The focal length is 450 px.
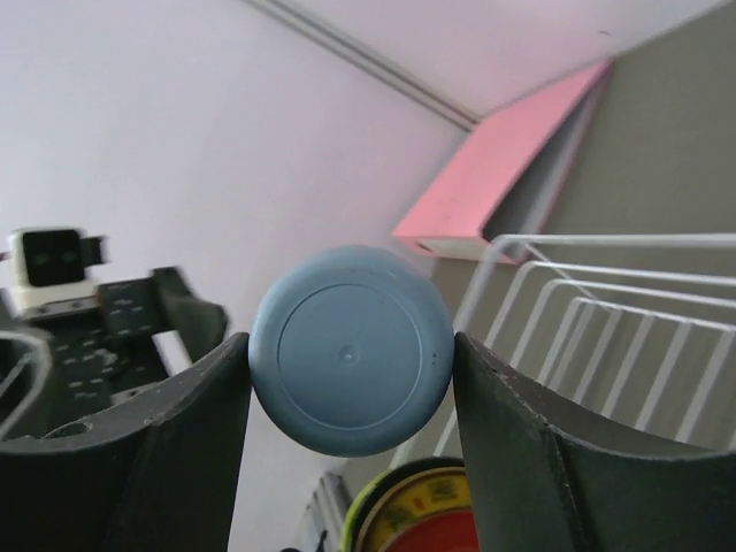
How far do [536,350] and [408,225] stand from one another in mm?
368

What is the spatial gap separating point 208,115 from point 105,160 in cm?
18.3

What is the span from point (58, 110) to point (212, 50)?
26.3 centimetres

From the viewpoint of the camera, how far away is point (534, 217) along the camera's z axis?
0.554m

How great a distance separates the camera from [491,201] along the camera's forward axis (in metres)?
0.538

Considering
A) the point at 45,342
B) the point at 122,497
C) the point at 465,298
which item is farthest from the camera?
the point at 465,298

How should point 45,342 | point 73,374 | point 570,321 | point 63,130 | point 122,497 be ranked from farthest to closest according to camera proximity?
1. point 63,130
2. point 570,321
3. point 73,374
4. point 45,342
5. point 122,497

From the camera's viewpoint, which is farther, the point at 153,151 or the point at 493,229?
the point at 153,151

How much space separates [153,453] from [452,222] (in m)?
0.573

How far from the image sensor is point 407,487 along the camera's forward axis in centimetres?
33.5

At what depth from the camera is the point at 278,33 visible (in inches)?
30.66

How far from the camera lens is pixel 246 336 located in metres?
0.135

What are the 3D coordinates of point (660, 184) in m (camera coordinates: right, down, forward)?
(0.269, -0.087, 0.409)

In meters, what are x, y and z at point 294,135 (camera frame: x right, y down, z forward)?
(-0.130, -0.258, 0.802)

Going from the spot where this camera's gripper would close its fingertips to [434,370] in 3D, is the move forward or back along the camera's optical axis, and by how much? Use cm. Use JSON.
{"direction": "back", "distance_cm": 2.7}

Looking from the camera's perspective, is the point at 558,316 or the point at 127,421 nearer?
the point at 127,421

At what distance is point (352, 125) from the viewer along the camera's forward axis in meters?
0.826

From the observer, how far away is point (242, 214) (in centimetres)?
79.2

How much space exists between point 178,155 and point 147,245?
0.161 m

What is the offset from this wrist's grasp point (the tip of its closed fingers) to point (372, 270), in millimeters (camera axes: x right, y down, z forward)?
(5, -23, -26)

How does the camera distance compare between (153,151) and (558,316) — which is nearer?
(558,316)

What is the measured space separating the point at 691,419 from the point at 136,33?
2.892ft

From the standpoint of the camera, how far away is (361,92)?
82.4 centimetres

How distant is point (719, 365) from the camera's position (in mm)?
298

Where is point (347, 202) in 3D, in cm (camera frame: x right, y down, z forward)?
(-3.7, -14.2, 83.7)

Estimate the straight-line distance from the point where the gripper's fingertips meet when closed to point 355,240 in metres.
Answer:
0.705

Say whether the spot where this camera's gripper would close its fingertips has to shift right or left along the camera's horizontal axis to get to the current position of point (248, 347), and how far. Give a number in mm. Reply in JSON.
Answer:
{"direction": "left", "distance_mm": 29}
